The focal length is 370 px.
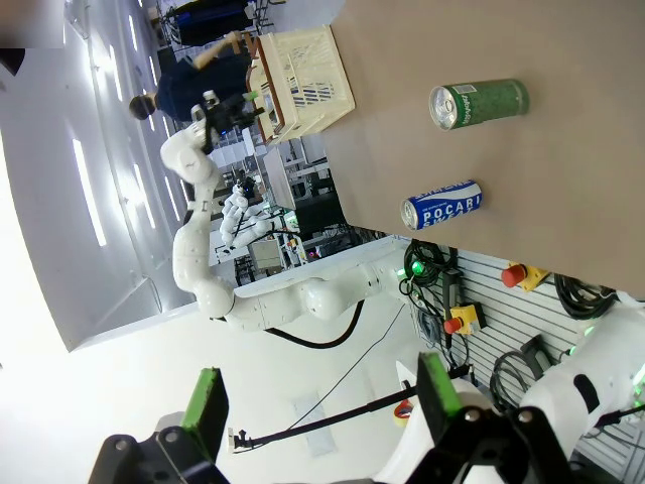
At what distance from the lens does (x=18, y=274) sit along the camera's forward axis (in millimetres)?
1581

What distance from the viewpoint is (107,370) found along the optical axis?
152.3 cm

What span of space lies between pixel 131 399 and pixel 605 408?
5.931ft

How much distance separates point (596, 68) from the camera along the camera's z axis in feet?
0.939

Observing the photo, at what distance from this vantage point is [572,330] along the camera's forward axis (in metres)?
0.567

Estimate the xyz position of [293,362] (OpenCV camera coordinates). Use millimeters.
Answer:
(-104, 487, 1591)

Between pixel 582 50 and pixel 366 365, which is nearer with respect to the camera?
pixel 582 50

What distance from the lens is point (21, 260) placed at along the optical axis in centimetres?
159.4

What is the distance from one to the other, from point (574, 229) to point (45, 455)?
2524 millimetres

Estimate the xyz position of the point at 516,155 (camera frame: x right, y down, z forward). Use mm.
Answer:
(294, -144, 474)

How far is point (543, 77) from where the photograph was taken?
36.7 cm

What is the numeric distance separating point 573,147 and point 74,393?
213.5 cm

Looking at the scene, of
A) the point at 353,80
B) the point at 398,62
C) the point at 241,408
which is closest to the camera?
the point at 398,62

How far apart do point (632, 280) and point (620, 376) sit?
0.497ft

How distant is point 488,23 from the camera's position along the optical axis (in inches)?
16.08

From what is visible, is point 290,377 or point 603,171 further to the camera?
point 290,377

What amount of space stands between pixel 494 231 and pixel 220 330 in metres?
1.286

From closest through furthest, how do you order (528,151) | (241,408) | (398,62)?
1. (528,151)
2. (398,62)
3. (241,408)

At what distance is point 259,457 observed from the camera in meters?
1.530

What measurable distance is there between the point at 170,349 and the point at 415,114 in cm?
141.2

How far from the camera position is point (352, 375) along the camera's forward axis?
1611 millimetres

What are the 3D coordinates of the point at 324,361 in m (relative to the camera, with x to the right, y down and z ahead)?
(0.031, 0.485, 1.602)

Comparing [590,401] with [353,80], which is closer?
[590,401]
